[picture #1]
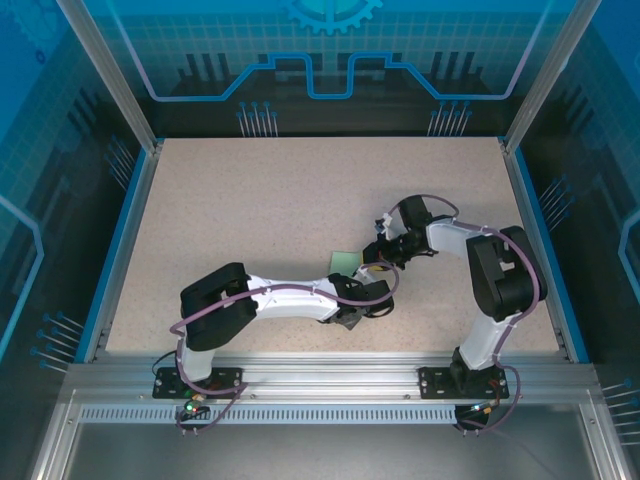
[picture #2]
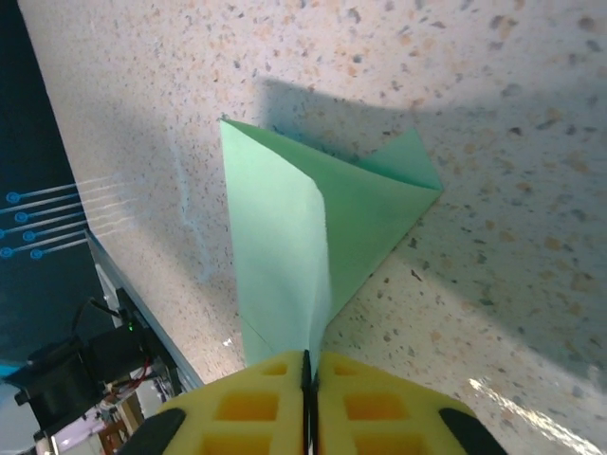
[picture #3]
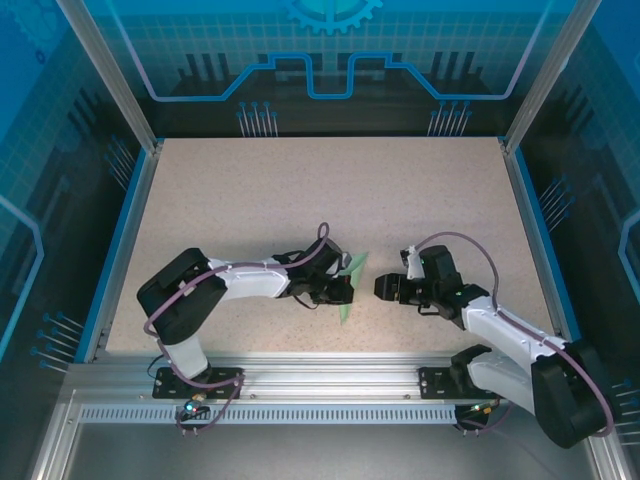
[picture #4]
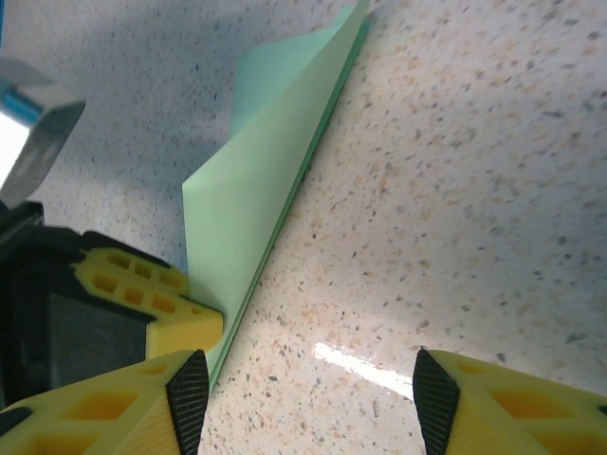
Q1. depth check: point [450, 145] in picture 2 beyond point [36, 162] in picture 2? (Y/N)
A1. N.

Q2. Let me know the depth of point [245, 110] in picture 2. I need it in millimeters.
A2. 152 millimetres.

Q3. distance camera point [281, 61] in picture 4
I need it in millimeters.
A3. 182 millimetres.

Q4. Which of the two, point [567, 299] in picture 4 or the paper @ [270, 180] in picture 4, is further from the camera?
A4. The paper @ [270, 180] in picture 4.

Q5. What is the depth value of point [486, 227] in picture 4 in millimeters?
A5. 121 millimetres.

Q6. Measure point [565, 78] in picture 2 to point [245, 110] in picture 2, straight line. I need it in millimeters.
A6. 113 millimetres.

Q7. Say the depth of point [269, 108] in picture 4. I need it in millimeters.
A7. 137 millimetres.

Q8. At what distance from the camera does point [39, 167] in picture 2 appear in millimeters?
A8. 628 millimetres.

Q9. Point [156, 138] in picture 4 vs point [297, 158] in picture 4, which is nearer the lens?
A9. Point [297, 158] in picture 4.

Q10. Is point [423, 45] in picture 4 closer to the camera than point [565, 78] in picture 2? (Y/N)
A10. N.

